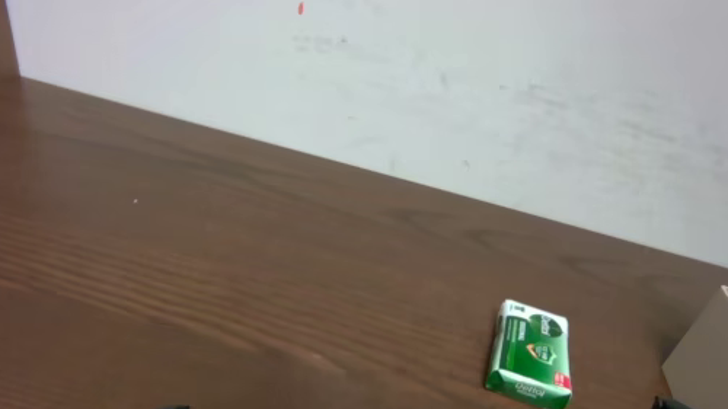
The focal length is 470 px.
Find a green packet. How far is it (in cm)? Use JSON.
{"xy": [527, 373], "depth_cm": 32.9}
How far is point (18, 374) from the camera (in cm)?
26.5
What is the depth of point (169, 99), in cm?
60.4
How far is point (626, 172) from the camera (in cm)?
58.1
